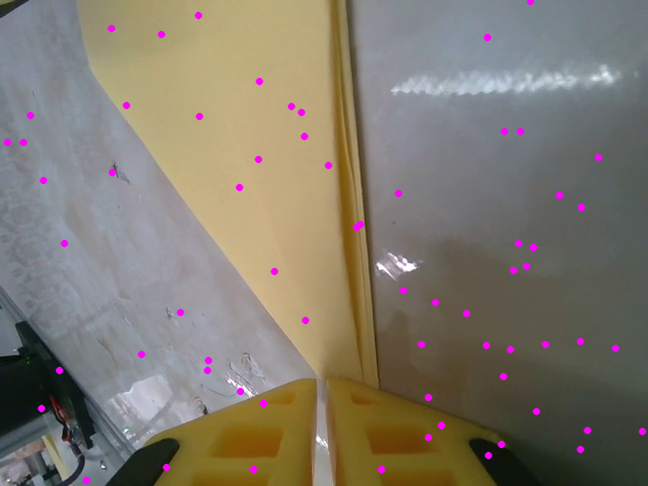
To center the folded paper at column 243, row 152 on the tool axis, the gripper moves 1.8 cm left and 5.3 cm up.
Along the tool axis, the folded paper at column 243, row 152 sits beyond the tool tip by 1.8 cm.
